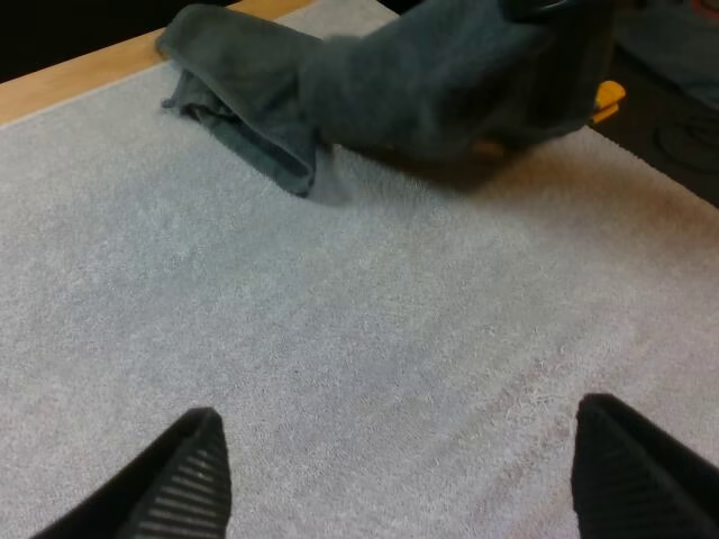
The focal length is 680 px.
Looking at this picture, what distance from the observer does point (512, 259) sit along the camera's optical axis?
0.563m

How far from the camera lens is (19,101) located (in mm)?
598

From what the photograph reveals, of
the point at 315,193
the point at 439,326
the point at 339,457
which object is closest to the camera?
the point at 339,457

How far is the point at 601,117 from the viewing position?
0.747 m

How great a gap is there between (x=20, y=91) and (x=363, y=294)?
36.2cm

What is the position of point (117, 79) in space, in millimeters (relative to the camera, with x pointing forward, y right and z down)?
(637, -238, -188)

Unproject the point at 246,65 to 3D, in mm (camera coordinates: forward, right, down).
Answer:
(638, -119, -201)

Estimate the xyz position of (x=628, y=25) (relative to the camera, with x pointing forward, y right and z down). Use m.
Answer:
(1.212, 0.445, -0.453)

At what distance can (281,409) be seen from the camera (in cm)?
45.0

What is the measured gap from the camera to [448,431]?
456mm

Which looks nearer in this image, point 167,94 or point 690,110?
point 167,94

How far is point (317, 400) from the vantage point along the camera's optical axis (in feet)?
1.500

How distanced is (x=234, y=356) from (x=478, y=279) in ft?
0.660

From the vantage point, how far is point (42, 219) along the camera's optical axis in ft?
1.702

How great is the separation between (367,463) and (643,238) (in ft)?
1.082

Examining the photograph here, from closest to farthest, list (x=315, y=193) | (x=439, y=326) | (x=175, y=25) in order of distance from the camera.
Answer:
1. (x=439, y=326)
2. (x=315, y=193)
3. (x=175, y=25)

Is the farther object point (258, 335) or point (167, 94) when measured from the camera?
point (167, 94)

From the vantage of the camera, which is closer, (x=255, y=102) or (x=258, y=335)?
(x=258, y=335)

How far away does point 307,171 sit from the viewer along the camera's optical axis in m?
0.575

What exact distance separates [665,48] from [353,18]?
0.687 metres

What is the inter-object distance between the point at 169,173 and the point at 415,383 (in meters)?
0.272

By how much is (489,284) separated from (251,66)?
30.4cm

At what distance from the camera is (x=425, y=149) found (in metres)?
0.546
